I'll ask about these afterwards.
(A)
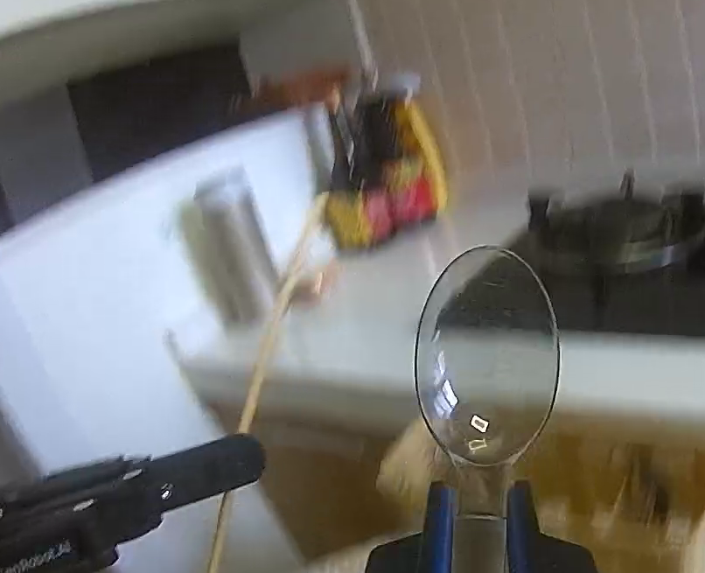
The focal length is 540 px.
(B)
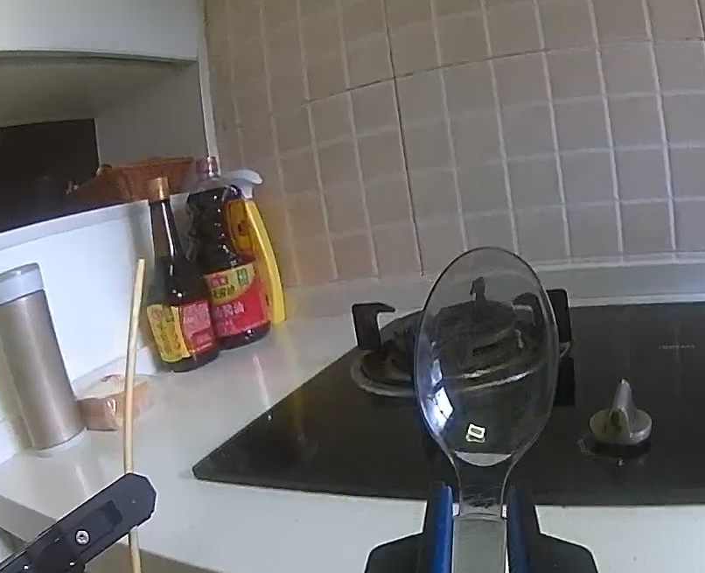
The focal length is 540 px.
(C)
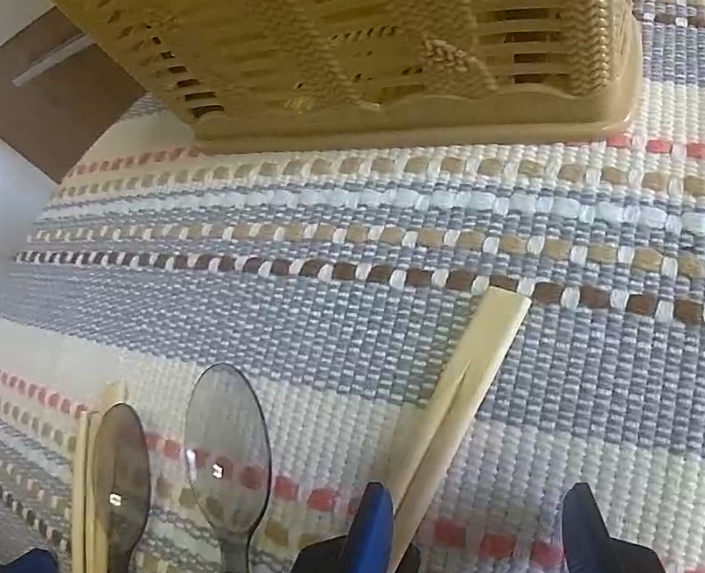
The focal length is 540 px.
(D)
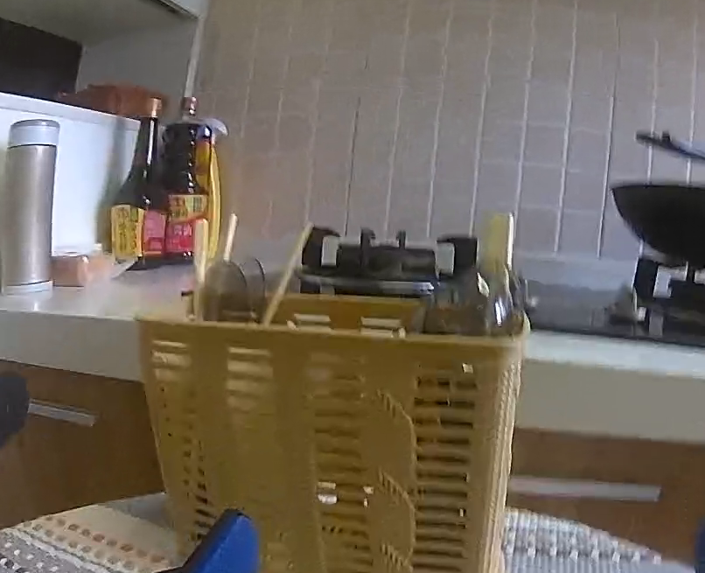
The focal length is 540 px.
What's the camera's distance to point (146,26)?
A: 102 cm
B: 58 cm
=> A: 102 cm
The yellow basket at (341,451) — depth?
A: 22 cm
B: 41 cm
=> A: 22 cm
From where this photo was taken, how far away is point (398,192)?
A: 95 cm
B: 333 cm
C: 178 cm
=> A: 95 cm
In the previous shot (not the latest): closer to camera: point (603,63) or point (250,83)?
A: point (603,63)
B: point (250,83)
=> A: point (603,63)
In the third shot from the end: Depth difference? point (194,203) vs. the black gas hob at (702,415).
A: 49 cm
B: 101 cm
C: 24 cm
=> A: 49 cm
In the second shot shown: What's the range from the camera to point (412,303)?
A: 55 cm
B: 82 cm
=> B: 82 cm
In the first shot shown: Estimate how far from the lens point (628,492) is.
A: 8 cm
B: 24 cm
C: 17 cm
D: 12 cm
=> B: 24 cm
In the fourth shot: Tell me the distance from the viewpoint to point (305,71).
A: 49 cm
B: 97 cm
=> B: 97 cm
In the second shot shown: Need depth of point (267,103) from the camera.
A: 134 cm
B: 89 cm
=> B: 89 cm
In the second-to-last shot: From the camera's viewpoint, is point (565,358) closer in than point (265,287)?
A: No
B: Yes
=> B: Yes
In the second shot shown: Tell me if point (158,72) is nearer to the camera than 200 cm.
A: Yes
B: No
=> A: Yes
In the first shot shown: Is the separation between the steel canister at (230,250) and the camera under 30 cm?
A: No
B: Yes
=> A: No
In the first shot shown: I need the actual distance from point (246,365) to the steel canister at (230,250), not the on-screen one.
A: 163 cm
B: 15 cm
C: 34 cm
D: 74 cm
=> B: 15 cm
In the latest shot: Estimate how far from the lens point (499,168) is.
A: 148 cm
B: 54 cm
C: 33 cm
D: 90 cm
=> D: 90 cm
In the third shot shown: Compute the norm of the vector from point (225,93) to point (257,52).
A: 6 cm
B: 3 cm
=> B: 3 cm
